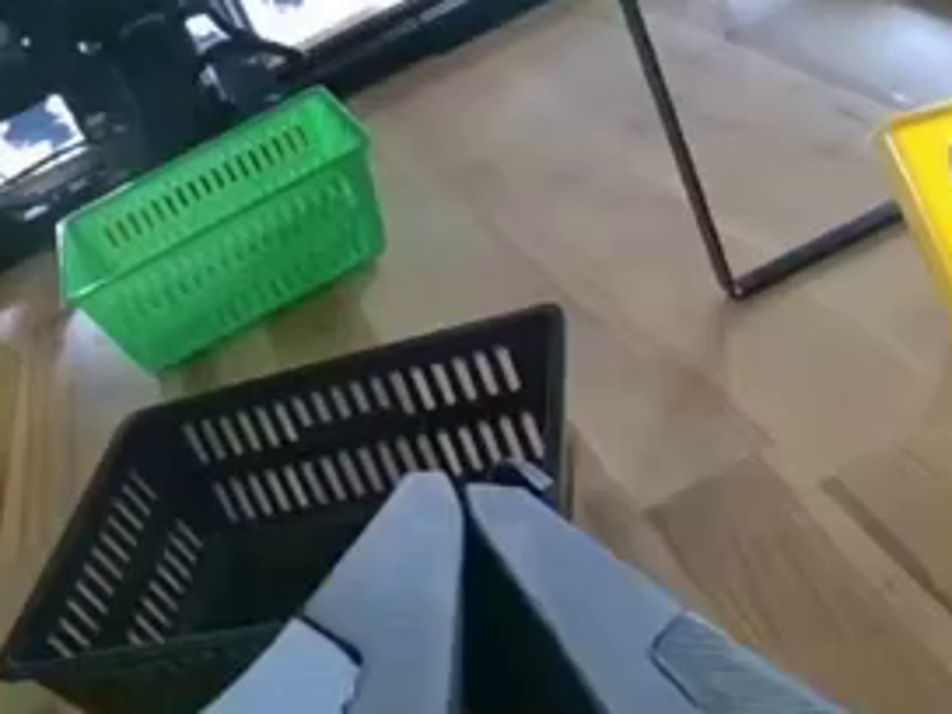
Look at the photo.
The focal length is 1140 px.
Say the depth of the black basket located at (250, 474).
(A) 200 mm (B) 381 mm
B
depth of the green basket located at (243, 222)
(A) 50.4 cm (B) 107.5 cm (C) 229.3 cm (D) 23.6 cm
A
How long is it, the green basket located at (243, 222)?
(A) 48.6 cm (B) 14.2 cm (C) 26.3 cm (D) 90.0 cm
B
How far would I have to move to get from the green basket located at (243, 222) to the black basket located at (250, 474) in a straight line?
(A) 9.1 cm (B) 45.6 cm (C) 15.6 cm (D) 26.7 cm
C
